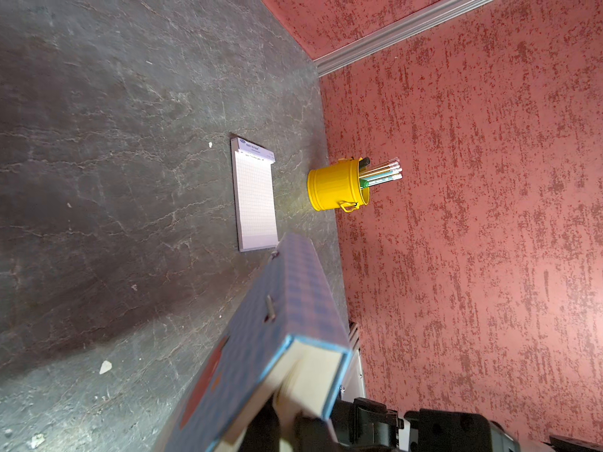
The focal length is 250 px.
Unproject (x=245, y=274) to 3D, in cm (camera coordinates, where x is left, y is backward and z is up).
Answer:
(8.0, -35.6, -6.4)

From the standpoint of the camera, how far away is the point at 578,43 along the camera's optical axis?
0.55 m

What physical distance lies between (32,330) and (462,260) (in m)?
0.77

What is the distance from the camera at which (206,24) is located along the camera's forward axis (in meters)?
0.33

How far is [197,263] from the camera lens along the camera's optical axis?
28.2cm

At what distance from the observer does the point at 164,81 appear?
0.27m

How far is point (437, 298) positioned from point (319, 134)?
510 mm

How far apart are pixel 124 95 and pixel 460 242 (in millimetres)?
724

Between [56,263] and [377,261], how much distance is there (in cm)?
70.4

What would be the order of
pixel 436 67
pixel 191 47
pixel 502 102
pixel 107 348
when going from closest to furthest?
pixel 107 348
pixel 191 47
pixel 502 102
pixel 436 67

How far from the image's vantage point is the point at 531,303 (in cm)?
61.1

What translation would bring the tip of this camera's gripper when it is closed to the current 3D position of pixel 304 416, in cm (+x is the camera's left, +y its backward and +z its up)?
(-0.7, 2.7, 0.2)

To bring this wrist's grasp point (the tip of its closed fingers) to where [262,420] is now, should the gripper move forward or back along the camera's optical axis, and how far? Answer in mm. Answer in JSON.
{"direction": "back", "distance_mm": 30}

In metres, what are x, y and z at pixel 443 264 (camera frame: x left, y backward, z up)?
(-0.362, -0.680, -0.093)

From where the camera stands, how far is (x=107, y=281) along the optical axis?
0.20 meters

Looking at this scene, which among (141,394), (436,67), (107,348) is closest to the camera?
(107,348)

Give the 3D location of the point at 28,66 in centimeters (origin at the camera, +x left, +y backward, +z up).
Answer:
(19.3, -16.6, 10.6)

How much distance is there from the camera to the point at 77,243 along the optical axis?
182 millimetres

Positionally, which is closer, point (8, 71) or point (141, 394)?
point (8, 71)

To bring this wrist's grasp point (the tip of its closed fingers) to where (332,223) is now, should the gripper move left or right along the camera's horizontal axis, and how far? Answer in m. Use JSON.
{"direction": "right", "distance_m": 0.086}

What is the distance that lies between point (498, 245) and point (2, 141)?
814 mm

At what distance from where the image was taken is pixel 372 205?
0.75 metres

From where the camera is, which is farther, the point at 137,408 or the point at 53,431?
the point at 137,408

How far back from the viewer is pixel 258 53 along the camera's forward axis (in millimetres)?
444

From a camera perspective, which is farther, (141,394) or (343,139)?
(343,139)

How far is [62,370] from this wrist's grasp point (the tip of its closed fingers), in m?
0.18

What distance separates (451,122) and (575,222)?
320 millimetres
